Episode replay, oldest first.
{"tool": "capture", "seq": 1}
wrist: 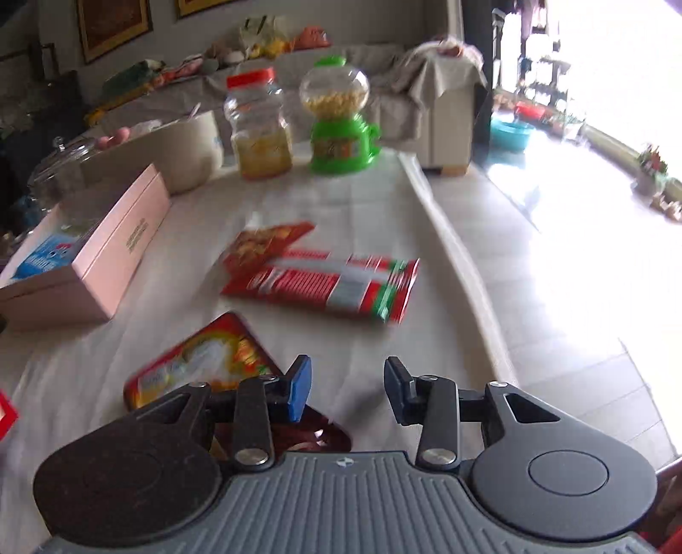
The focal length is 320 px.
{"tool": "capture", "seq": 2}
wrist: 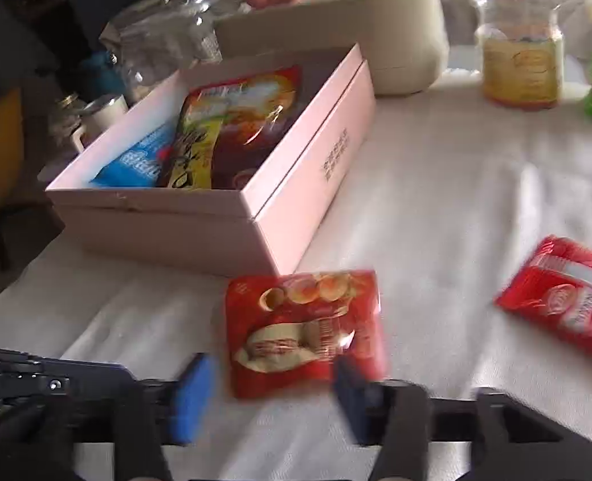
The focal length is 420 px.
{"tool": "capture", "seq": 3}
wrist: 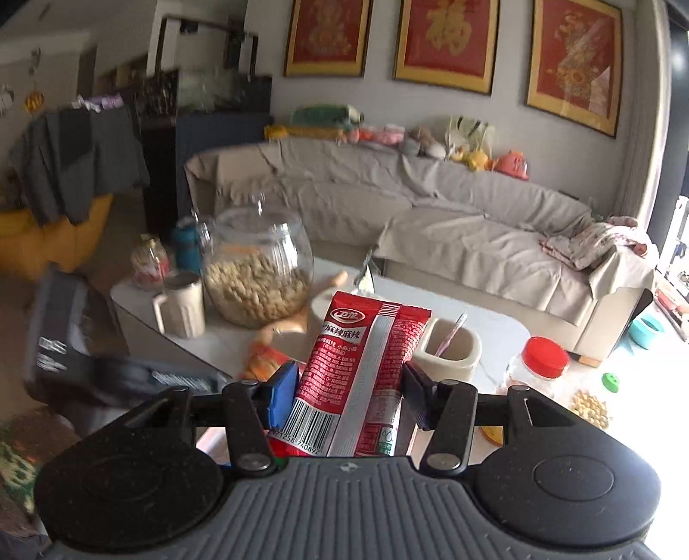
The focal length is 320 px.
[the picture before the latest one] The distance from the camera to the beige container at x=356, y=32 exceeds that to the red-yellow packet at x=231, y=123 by 65 millimetres.
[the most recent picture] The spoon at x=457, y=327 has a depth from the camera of 434 millimetres.
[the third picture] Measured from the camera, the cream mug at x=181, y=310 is 630 millimetres away.
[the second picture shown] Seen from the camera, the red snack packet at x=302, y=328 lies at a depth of 187 millimetres.
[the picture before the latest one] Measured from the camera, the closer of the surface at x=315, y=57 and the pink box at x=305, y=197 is the pink box at x=305, y=197.
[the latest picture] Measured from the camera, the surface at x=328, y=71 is 2017 millimetres away.
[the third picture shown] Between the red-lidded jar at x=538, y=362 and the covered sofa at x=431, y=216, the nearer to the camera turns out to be the red-lidded jar.
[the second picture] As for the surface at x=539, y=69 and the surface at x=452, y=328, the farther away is the surface at x=539, y=69.
